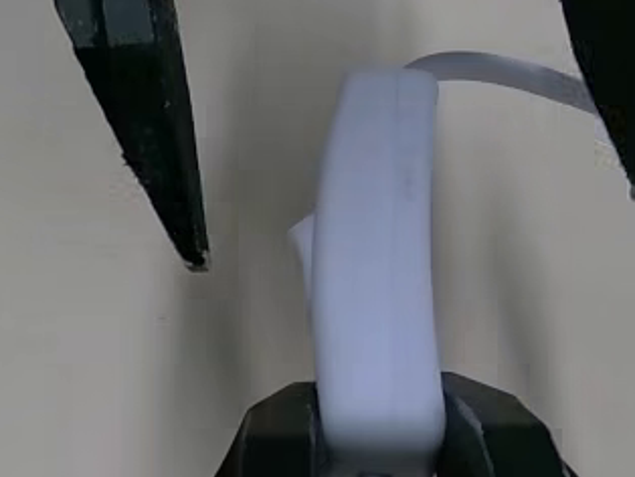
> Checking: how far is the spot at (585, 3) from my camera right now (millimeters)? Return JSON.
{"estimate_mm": 128}
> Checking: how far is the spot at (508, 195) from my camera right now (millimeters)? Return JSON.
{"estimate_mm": 239}
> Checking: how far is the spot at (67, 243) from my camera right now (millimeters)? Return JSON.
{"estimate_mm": 200}
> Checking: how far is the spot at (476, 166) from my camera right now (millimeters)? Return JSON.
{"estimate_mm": 243}
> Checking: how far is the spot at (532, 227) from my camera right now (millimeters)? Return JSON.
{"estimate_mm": 233}
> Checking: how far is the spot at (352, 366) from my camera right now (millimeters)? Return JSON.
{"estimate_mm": 86}
